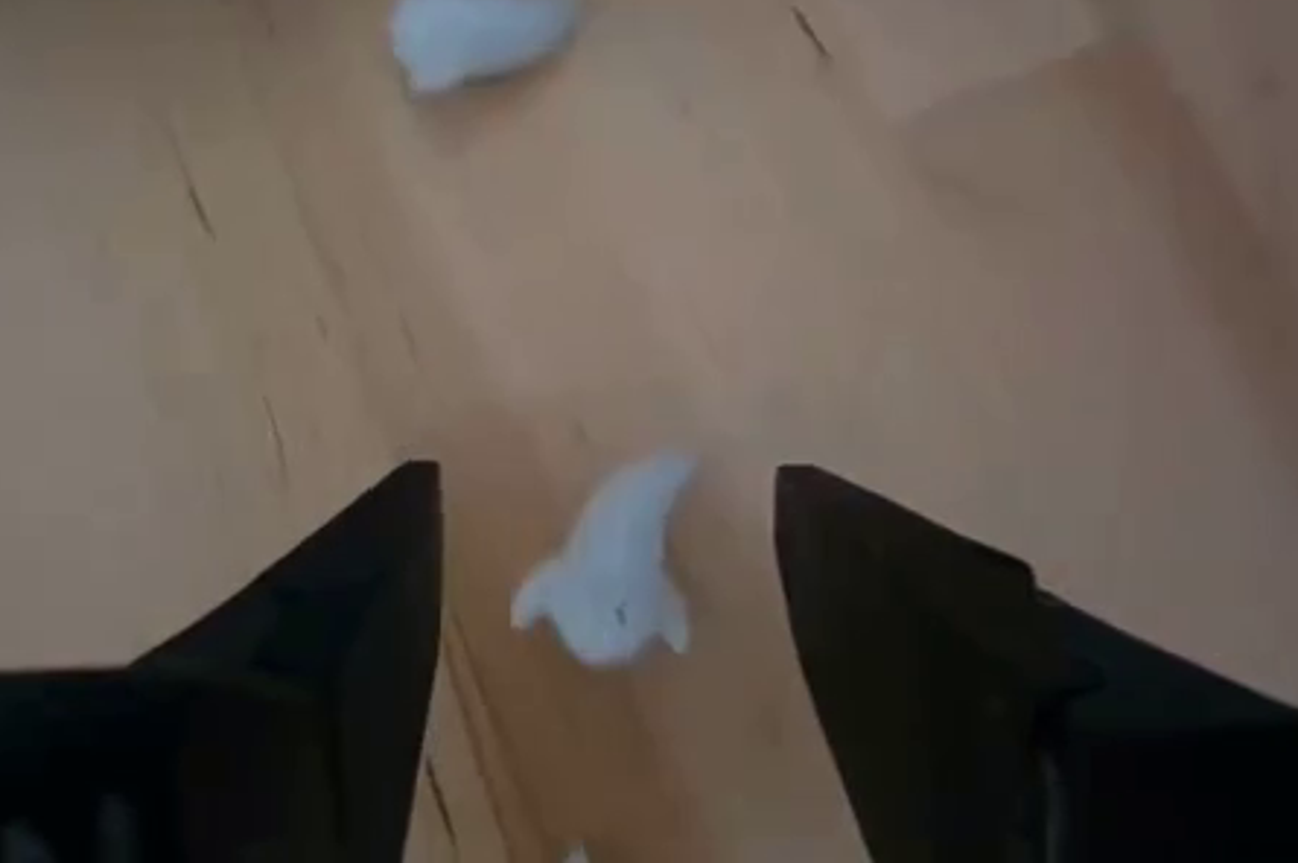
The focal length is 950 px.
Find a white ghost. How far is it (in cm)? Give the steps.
Location: (605, 596)
Opposite edges: (597, 666), (606, 482)
Span in pixels = sqrt((606 - 597)^2 + (666 - 482)^2) = 184 px
Physical span: about 2.6 cm
Distance from the camera = focal length * physical span / span in pixels = 950 * 2.6 / 184 = 13.4 cm
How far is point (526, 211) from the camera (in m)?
0.147
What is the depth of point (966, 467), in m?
0.140
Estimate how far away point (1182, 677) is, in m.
0.064
